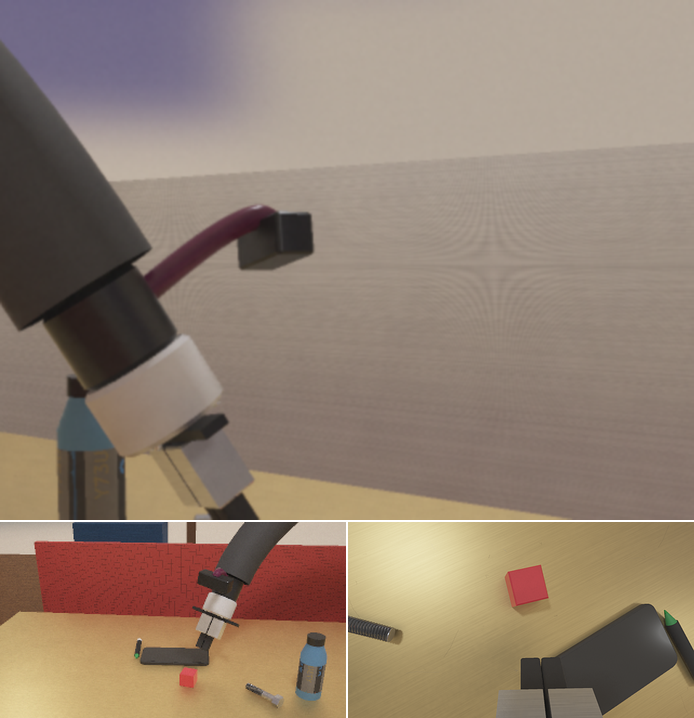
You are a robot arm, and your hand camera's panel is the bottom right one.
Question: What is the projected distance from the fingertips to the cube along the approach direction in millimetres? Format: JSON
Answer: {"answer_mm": 46}

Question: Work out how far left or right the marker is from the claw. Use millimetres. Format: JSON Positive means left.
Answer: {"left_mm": -141}

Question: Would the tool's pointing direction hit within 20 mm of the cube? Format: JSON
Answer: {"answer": false}

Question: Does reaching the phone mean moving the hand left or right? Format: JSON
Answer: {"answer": "right"}

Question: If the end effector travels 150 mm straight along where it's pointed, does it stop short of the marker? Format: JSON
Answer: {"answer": false}

